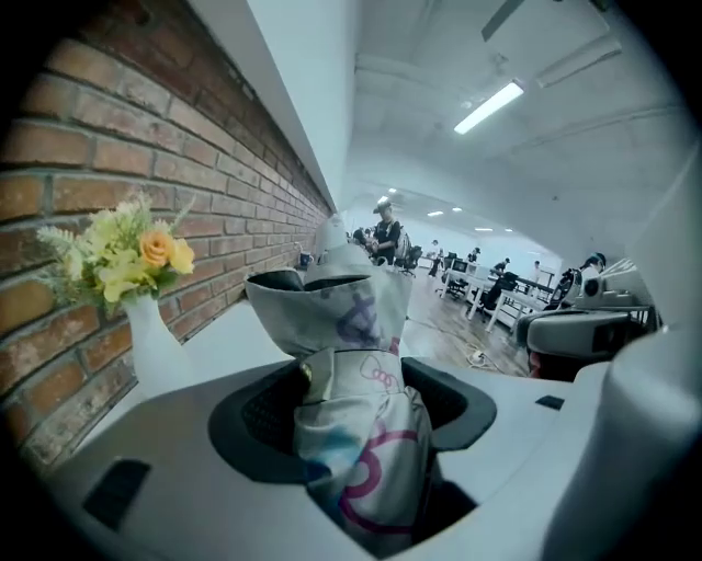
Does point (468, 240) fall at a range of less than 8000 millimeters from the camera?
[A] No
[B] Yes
[B] Yes
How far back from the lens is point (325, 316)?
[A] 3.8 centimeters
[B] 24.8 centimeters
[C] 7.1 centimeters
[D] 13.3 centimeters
[C] 7.1 centimeters
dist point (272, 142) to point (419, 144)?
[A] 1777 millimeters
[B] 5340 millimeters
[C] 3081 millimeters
[C] 3081 millimeters
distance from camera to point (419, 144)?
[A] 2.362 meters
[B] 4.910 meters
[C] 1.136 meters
[A] 2.362 meters
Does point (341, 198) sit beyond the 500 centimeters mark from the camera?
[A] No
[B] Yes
[A] No
